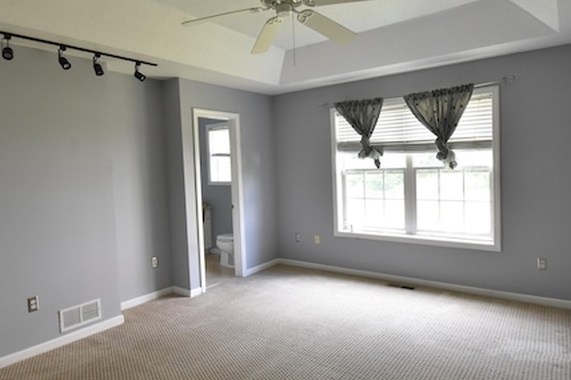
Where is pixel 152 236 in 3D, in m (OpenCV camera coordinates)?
(-1.46, 0.51, 4.47)

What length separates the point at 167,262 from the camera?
15.2ft

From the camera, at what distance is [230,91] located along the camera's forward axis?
16.4 feet

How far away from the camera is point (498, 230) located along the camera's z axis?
4.07m

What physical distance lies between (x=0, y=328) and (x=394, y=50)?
413 cm

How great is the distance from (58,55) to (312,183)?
3.20m

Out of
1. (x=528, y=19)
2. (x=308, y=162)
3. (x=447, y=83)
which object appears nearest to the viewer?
(x=528, y=19)

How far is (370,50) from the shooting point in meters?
4.15

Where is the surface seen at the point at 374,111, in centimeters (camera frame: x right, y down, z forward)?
(103, -92, 469)

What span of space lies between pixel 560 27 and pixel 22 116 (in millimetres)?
4224

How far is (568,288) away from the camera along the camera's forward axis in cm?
376

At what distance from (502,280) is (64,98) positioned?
445 cm

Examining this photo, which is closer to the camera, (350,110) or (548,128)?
(548,128)

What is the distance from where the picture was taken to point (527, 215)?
391cm

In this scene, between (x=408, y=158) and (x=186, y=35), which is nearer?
(x=186, y=35)

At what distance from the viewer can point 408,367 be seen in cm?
287

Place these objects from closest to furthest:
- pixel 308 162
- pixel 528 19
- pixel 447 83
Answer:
pixel 528 19, pixel 447 83, pixel 308 162

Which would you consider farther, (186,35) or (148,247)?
(148,247)

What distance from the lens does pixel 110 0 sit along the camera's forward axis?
9.74ft

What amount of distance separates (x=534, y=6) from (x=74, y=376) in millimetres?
4174

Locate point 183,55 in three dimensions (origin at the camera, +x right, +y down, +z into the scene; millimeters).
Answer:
(-941, -1244, 3717)

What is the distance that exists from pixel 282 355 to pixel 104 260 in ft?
6.05

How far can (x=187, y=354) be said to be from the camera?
10.4 feet
